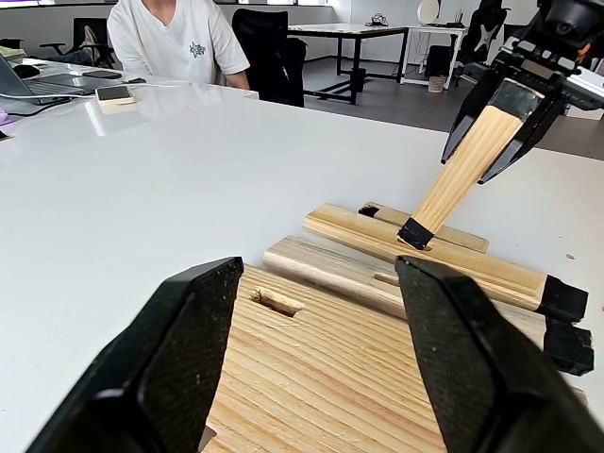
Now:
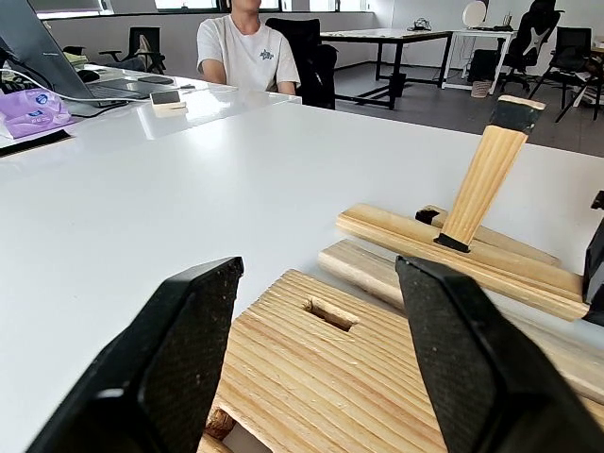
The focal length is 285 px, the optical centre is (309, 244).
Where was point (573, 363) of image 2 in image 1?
hidden
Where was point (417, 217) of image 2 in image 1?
[364, 208]
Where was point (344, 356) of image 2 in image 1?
[288, 339]
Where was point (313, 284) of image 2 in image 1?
[261, 275]
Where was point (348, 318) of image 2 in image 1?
[294, 305]
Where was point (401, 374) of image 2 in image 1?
[339, 351]
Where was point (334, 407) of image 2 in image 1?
[275, 386]
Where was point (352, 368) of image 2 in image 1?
[294, 350]
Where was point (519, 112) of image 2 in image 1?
moved
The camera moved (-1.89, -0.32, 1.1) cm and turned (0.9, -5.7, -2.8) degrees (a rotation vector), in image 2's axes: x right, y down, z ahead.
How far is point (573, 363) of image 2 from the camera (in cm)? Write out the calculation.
In image 1: hidden, so can't triangulate
Estimated depth ≈ 16.7 cm
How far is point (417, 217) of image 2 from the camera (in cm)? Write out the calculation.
In image 1: (364, 208)
Lens distortion: small
With the camera's turn undone = (364, 208) rotated by (-0.9, 5.7, 2.8) degrees = (396, 215)
Disparity in x = 396 − 417 = -21 px
Pixels from centre = 396 − 309 = 87 px
Depth = (focal length × move right − pixels from centre × move ahead) / disparity = (285 × (-1.89) − 87 × 1.1) / (-21) = (-538.65 − 95.7) / (-21) = -634.35 / (-21) = 30.2 cm
